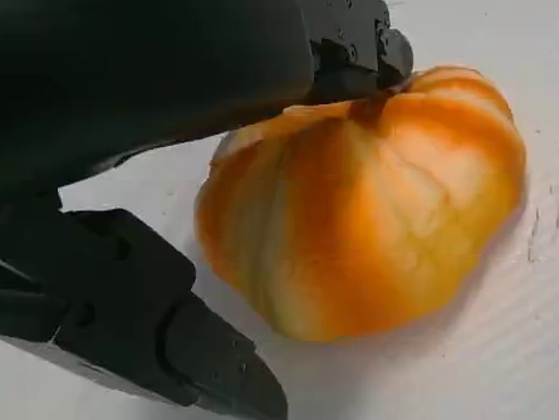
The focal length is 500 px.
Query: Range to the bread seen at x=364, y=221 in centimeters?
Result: 12.9
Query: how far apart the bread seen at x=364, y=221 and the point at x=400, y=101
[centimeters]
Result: 4.1
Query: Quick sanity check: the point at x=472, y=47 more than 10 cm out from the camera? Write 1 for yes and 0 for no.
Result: 1
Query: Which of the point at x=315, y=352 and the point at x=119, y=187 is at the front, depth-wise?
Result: point at x=315, y=352
